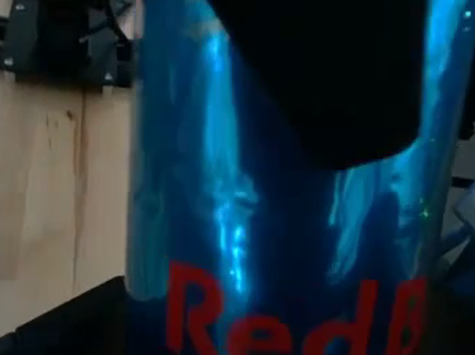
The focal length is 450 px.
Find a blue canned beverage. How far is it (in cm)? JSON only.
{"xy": [282, 247], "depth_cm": 5.7}
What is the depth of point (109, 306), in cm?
9.0
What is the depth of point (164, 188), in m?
0.062
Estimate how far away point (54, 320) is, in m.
0.079
